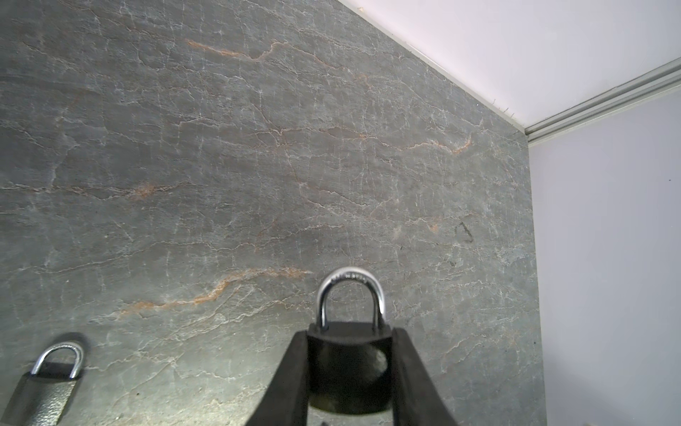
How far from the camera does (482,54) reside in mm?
475

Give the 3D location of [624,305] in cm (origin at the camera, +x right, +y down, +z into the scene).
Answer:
(49.3, 15.9, 42.2)

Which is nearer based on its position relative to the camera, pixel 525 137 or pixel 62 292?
pixel 62 292

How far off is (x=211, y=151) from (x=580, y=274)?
2.217 feet

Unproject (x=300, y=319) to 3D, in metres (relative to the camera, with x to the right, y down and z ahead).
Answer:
(-0.051, 0.118, 0.274)

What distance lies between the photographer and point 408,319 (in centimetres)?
34.1

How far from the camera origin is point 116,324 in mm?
205

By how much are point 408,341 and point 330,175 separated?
259 mm

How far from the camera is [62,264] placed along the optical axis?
7.76 inches

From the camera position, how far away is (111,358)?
0.656ft

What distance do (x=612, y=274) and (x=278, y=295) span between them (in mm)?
597

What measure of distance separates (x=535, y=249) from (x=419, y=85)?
416 mm

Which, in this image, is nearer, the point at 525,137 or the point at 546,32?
the point at 546,32

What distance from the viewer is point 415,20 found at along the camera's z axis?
1.421 feet

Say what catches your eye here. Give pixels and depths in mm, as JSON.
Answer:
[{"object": "padlock", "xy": [342, 354], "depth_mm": 86}]

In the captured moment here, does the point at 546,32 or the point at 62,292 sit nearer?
the point at 62,292

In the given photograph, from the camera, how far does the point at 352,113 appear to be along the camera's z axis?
1.188 ft

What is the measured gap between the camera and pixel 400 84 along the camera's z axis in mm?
423
